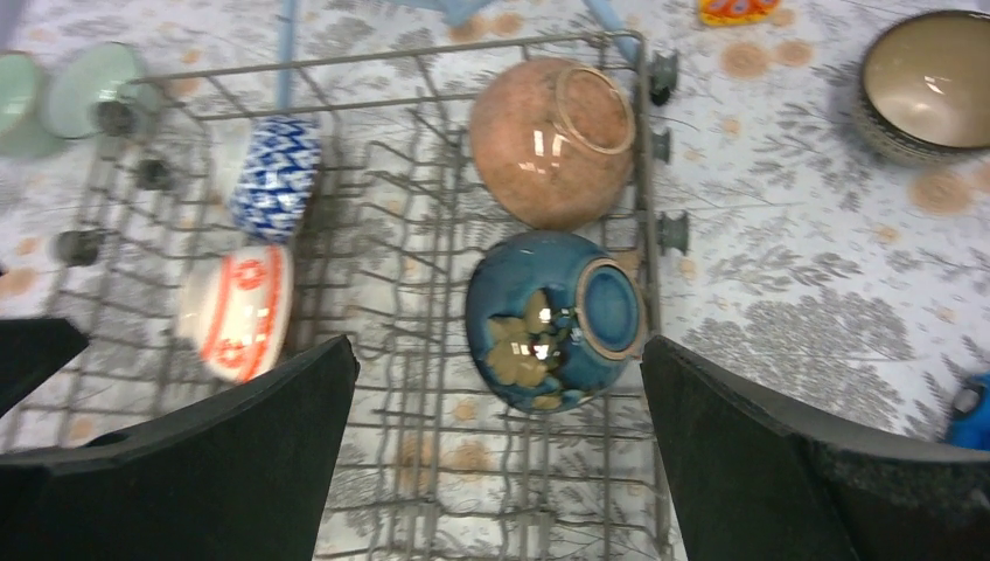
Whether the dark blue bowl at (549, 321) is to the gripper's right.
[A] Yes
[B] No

[A] Yes

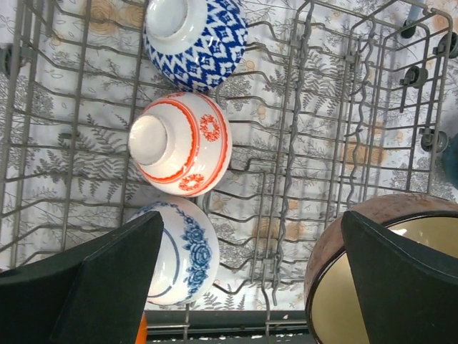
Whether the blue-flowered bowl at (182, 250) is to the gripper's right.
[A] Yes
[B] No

[B] No

